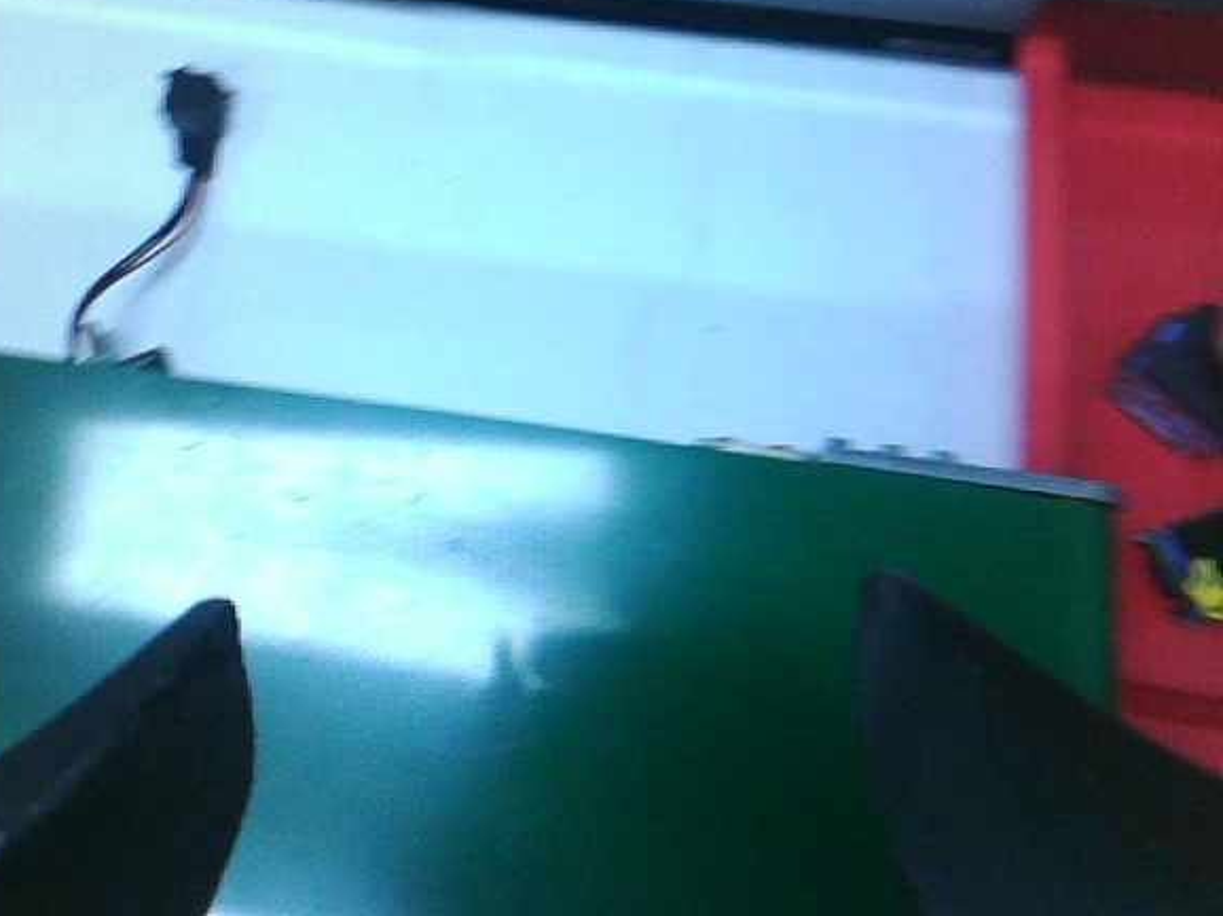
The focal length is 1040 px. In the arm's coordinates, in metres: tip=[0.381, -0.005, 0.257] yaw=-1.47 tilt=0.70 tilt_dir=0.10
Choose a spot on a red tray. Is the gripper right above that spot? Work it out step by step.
Red tray: at (1122, 79)
Going straight down, the gripper lands at: (567, 717)
Offset right in the image ≈ 0.204 m
Offset up in the image ≈ 0.215 m
Image right, in the arm's axes = (cos(yaw), sin(yaw)) = (cos(-1.47), sin(-1.47)) = (0.101, -0.995)
Image up, in the arm's axes = (-sin(yaw), cos(yaw)) = (0.995, 0.101)
Move = offset right · image right + offset up · image up = 0.204 · (0.101, -0.995) + 0.215 · (0.995, 0.101) = (0.235, -0.181) m
New position = tip + move = (0.381, -0.005) + (0.235, -0.181) = (0.616, -0.186) m
Length of the move = √(0.235² + (-0.181)²) = 0.297 m
Lined up (within 0.02 m)? 0.297 ≥ 0.02, so no
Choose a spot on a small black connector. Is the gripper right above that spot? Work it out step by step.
Small black connector: at (195, 100)
Going straight down, the gripper lands at: (567, 717)
Offset right in the image ≈ -0.131 m
Offset up in the image ≈ 0.219 m
Image right, in the arm's axes = (cos(yaw), sin(yaw)) = (cos(-1.47), sin(-1.47)) = (0.101, -0.995)
Image up, in the arm's axes = (-sin(yaw), cos(yaw)) = (0.995, 0.101)
Move = offset right · image right + offset up · image up = -0.131 · (0.101, -0.995) + 0.219 · (0.995, 0.101) = (0.205, 0.152) m
New position = tip + move = (0.381, -0.005) + (0.205, 0.152) = (0.586, 0.147) m
Length of the move = √(0.205² + 0.152²) = 0.255 m
Lined up (within 0.02 m)? 0.255 ≥ 0.02, so no
